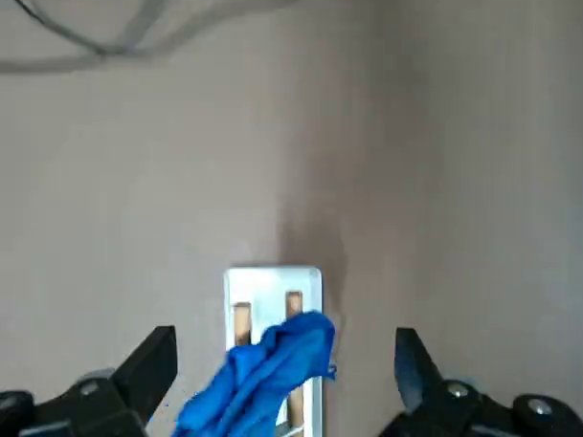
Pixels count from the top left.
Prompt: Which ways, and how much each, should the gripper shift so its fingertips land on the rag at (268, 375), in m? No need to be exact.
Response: left by 0.02 m, down by 0.08 m, forward by 0.11 m

